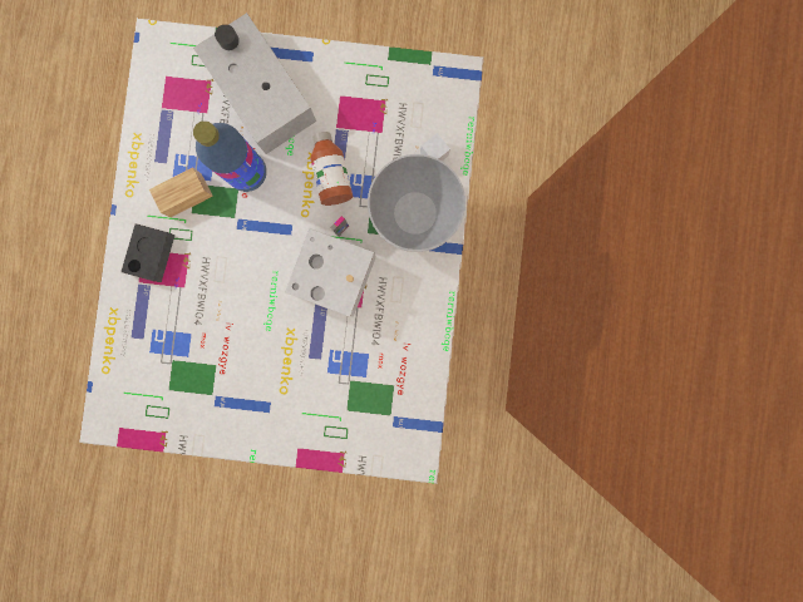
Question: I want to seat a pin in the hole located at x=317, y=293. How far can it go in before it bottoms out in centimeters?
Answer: 2.1

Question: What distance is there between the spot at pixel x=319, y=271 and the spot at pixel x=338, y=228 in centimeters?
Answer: 7.4

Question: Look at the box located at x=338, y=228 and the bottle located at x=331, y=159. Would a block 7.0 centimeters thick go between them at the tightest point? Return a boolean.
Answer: False

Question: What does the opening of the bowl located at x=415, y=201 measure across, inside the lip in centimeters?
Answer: 14.3

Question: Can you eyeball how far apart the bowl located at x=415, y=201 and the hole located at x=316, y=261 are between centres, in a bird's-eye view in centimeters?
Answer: 17.8

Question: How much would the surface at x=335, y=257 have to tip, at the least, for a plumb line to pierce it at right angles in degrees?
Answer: 0

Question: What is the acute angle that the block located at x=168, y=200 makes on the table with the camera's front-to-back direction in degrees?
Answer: 62

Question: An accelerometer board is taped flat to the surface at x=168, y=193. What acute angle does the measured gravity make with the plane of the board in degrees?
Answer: 90

